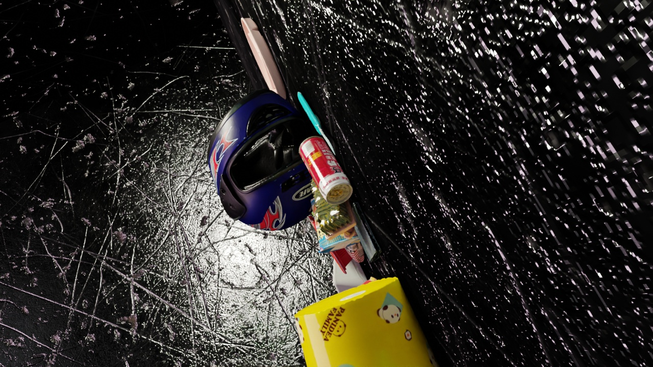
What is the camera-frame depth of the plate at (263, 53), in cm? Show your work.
Edge pixels: (247, 17), (283, 98)
True size across the line of sight ≈ 22.2 cm
Size in the image = √((283 − 247)² + (98 − 17)²) = 89 px
Focal length ≈ 470 px
Distance from the camera = focal length × true size ÷ size in the image = 470 × 22.2 ÷ 89 = 117.2 cm
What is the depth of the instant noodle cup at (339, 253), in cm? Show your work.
Edge pixels: (308, 217), (346, 271)
True size across the line of sight ≈ 18.6 cm
Size in the image = √((346 − 308)² + (271 − 217)²) = 66 px
Distance from the camera = focal length × true size ÷ size in the image = 470 × 18.6 ÷ 66 = 132.5 cm
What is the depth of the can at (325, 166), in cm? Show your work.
Edge pixels: (307, 138), (343, 202)
True size across the line of sight ≈ 13.1 cm
Size in the image = √((343 − 307)² + (202 − 138)²) = 73 px
Distance from the camera = focal length × true size ÷ size in the image = 470 × 13.1 ÷ 73 = 84.3 cm
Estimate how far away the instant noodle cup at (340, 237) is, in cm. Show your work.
Edge pixels: (316, 233), (356, 223)
True size across the line of sight ≈ 8.5 cm
Size in the image = √((356 − 316)² + (233 − 223)²) = 41 px
Distance from the camera = focal length × true size ÷ size in the image = 470 × 8.5 ÷ 41 = 97.4 cm
